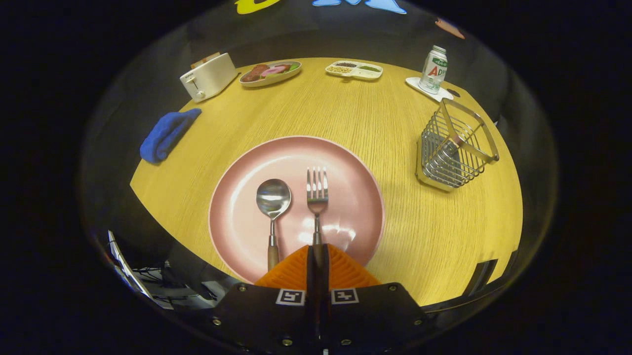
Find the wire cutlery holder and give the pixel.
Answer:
(454, 148)

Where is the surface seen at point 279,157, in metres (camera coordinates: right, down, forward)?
(-0.050, -0.038, 0.192)

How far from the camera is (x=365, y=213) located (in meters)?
0.151

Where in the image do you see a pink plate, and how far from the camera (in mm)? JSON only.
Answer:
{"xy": [345, 162], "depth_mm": 175}

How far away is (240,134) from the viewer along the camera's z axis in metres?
0.235

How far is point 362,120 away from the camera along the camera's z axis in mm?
233

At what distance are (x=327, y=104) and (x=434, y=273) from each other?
337 millimetres

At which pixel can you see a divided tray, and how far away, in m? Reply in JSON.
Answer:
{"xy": [354, 70], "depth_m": 0.335}

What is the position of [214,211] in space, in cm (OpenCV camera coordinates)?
(-11.8, 3.5, 15.1)

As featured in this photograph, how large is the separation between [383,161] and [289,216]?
5.33 inches

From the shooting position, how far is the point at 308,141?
7.29 inches

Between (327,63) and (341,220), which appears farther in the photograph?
(327,63)

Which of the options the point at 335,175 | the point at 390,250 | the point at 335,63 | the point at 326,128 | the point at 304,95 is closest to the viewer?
the point at 390,250

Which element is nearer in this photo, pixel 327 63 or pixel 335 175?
pixel 335 175

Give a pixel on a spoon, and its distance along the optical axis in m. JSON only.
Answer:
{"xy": [272, 202], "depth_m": 0.163}

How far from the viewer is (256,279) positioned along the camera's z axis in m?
0.117

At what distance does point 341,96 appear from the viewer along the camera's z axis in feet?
0.904

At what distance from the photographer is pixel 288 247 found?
0.147m

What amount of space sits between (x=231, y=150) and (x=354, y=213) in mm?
207

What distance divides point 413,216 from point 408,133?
152 mm

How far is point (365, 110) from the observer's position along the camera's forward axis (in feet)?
0.813

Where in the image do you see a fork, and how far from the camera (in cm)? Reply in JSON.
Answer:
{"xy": [316, 192], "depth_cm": 16.7}

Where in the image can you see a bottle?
(434, 69)
